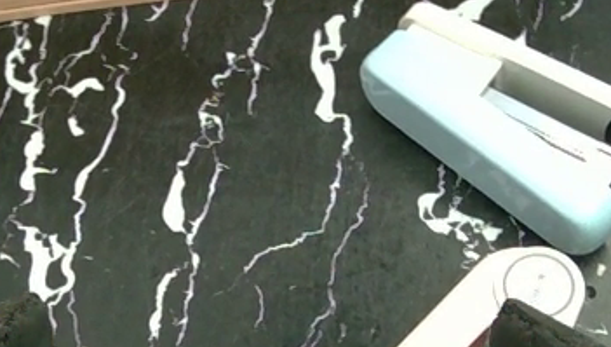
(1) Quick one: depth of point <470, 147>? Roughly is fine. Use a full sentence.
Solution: From the lens, point <470, 147> is about 25 cm away.
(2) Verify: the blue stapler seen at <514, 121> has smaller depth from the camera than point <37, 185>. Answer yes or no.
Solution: yes
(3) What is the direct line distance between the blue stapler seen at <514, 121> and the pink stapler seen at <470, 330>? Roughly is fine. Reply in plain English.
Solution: Straight-line distance, the blue stapler seen at <514, 121> to the pink stapler seen at <470, 330>: 7 cm.
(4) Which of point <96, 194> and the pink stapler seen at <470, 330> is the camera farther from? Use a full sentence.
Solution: For point <96, 194> versus the pink stapler seen at <470, 330>, the deeper object is point <96, 194>.
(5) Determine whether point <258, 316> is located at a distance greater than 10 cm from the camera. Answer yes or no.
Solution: yes
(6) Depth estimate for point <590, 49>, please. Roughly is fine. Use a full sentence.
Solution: Point <590, 49> sits 29 cm from the camera.
